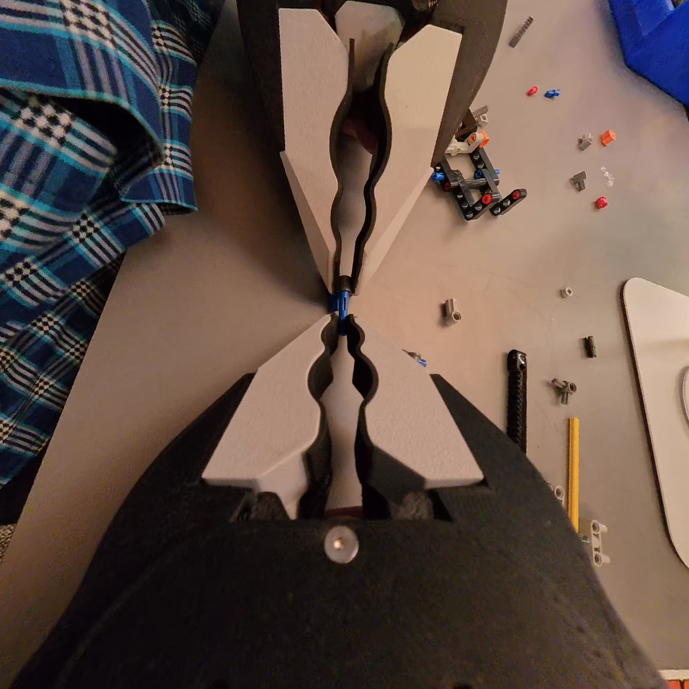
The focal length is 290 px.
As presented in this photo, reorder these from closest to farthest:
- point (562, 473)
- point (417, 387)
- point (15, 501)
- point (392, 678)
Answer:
1. point (392, 678)
2. point (417, 387)
3. point (15, 501)
4. point (562, 473)

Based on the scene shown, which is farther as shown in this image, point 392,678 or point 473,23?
point 473,23

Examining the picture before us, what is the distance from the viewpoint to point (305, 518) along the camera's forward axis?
0.129 metres

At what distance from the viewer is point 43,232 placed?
0.065m

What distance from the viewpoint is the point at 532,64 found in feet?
0.990

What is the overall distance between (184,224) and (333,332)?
96mm

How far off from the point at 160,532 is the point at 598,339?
29.2 cm

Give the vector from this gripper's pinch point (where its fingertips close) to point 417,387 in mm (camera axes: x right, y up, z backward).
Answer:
(22, -28, 64)

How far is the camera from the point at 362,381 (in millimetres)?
105

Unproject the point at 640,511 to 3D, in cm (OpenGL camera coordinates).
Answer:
(19.9, -11.2, -19.4)

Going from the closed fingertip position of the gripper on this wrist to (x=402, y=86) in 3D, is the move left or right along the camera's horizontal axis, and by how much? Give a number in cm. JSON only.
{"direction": "right", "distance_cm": 2.1}

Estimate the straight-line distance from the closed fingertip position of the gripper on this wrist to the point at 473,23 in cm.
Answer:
11.9

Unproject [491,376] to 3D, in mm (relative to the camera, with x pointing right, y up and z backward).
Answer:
(93, -20, -183)

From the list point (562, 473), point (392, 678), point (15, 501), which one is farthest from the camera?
point (562, 473)

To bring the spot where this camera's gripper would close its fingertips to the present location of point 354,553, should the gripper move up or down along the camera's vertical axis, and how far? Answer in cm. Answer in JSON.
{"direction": "down", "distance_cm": 5.1}

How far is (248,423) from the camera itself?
7.6 cm

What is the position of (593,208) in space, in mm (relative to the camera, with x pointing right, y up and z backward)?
(232, 127, -270)

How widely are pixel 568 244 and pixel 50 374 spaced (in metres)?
0.355

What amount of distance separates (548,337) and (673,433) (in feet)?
0.419

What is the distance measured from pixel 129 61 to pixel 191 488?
0.303ft

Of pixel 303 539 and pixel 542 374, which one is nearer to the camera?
pixel 303 539

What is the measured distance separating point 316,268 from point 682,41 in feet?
1.850

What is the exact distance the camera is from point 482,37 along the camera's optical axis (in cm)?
10.3

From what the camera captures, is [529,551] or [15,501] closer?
[529,551]

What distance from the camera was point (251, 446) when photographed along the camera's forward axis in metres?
0.070

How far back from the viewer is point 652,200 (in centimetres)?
31.3

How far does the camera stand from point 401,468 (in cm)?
6.6
